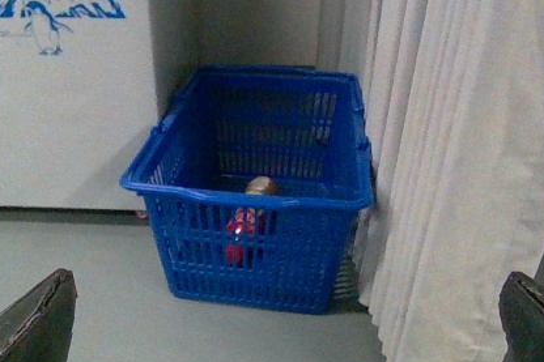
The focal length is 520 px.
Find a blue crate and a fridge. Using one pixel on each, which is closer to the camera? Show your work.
Blue crate: pixel (175, 173), depth ~ 82.3 cm
Fridge: pixel (9, 3), depth ~ 72.1 cm
Compare the depths: 72.1 < 82.3
Closer: fridge
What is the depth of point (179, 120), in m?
0.838
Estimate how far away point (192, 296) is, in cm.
80.5
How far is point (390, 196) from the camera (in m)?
0.643
